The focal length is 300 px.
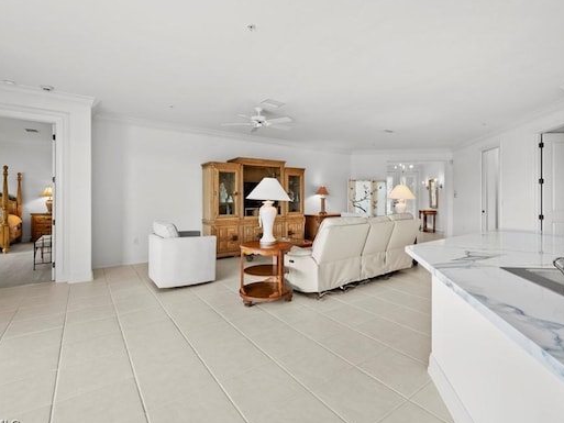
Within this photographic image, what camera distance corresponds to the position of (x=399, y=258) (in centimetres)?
435

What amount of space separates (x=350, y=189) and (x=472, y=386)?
6988 millimetres

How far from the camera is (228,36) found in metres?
2.53

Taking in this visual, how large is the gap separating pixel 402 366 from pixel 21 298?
13.4 feet

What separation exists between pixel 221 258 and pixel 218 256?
84mm

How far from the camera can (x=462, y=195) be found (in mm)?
7120

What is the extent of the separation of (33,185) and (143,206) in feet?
15.0

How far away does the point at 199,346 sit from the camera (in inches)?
93.9

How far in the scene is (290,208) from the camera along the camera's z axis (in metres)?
6.73

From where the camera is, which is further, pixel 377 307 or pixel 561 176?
pixel 561 176

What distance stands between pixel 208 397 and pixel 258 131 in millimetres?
5078

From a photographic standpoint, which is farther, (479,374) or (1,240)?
(1,240)

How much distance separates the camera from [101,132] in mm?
5018

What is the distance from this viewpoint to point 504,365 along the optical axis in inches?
44.2

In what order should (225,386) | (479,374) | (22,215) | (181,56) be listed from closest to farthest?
(479,374)
(225,386)
(181,56)
(22,215)

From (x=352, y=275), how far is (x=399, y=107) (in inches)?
101

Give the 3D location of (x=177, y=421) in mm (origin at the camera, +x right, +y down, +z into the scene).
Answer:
(-535, 1083, 1611)

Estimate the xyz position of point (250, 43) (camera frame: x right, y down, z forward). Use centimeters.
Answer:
(-27, -148, 262)

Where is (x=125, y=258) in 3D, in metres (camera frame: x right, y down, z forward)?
(-2.64, 0.80, 5.27)

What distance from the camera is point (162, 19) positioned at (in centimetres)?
231

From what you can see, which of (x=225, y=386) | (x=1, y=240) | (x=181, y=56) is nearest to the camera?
(x=225, y=386)

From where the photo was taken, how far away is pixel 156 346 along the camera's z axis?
2400 millimetres
